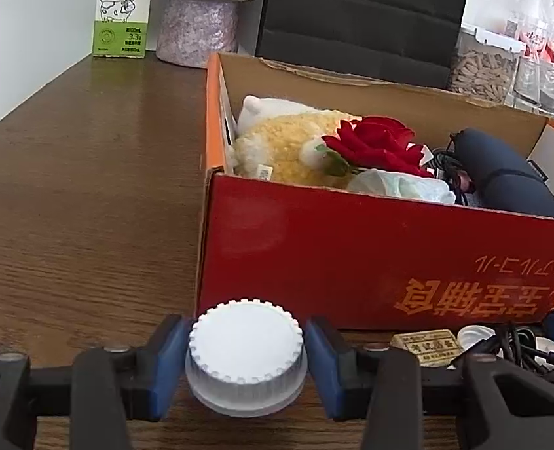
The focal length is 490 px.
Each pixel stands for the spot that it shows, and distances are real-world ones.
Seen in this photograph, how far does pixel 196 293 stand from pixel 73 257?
3.03 inches

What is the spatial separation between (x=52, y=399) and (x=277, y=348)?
0.213 feet

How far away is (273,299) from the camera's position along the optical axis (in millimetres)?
201

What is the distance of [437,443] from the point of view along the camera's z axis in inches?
6.69

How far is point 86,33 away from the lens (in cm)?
65.6

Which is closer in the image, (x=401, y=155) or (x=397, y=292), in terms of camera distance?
(x=397, y=292)

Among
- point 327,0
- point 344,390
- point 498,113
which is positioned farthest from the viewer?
point 327,0

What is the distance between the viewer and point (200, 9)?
21.92 inches

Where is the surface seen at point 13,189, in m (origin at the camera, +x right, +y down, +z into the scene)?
(-0.162, -0.021, 0.271)

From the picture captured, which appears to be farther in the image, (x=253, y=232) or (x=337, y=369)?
(x=253, y=232)

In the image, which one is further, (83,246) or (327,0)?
(327,0)

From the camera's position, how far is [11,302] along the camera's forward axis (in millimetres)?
192

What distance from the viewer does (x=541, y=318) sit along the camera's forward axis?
9.12 inches

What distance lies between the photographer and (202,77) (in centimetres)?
56.0

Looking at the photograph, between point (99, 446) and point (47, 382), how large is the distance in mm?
31

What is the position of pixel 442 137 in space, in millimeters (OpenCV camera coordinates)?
(145, -75, 407)

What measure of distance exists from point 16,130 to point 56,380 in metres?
0.323

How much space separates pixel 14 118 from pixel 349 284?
1.063ft

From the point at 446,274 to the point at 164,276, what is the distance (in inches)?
5.16

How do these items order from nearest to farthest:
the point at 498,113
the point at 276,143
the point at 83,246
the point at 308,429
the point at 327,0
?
the point at 308,429 → the point at 83,246 → the point at 276,143 → the point at 498,113 → the point at 327,0

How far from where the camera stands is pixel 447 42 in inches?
22.85

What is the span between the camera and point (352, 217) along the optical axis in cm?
18.2

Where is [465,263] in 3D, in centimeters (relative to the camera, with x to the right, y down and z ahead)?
(8.2, 1.7, 20.1)
